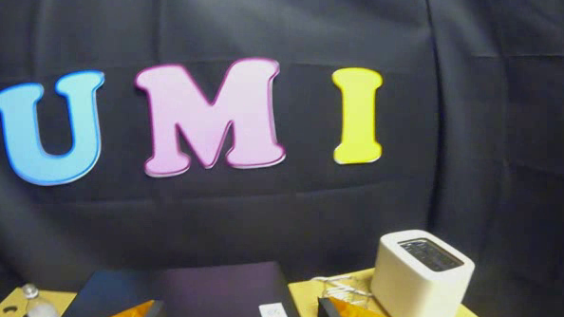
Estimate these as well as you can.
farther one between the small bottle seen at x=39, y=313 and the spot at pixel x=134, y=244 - The spot at pixel x=134, y=244
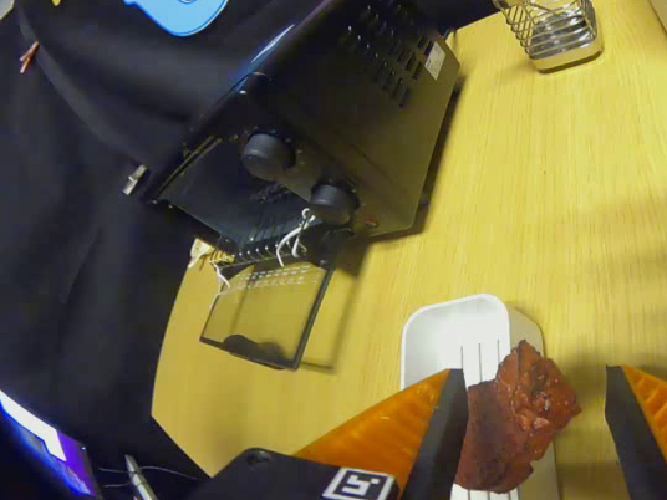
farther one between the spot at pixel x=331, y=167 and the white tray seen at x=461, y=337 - The spot at pixel x=331, y=167
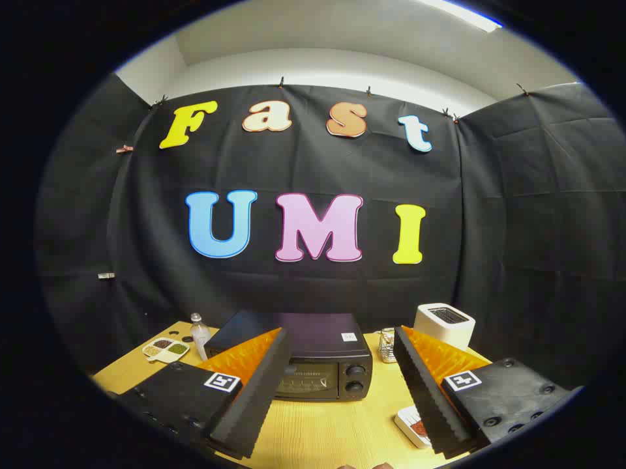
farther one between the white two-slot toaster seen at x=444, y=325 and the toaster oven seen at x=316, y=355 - The white two-slot toaster
